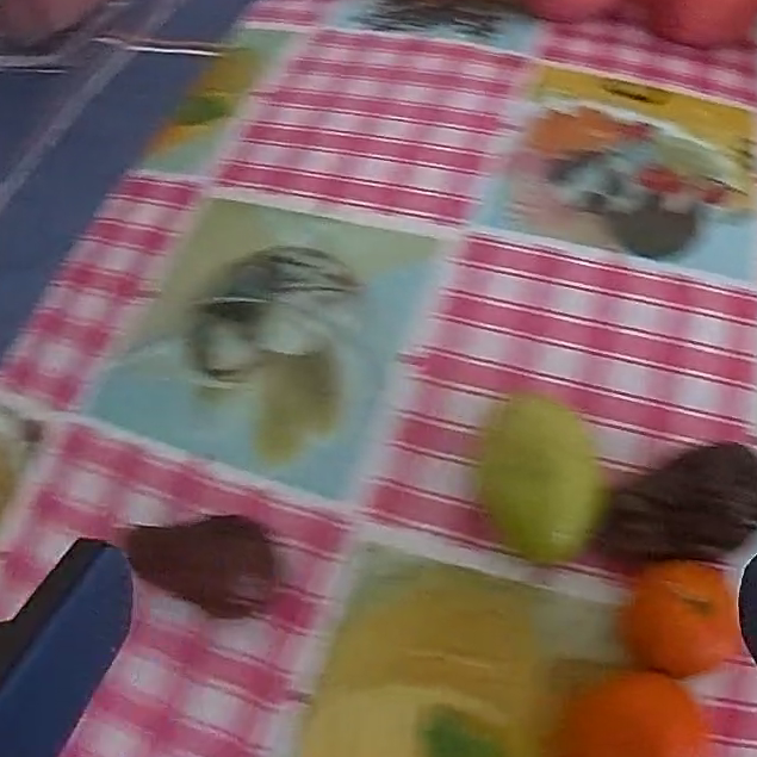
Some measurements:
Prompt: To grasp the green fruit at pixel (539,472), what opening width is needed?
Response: 3.7cm.

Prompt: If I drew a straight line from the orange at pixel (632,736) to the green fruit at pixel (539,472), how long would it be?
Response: 8.0cm.

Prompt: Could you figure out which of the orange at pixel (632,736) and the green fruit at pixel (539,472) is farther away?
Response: The green fruit.

